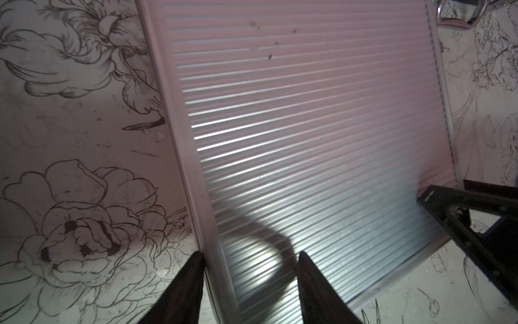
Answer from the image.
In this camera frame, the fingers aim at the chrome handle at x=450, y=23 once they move up.
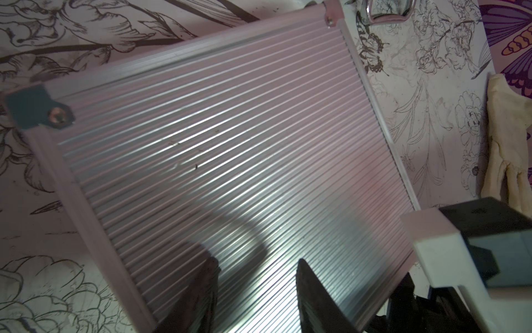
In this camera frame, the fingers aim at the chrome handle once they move up.
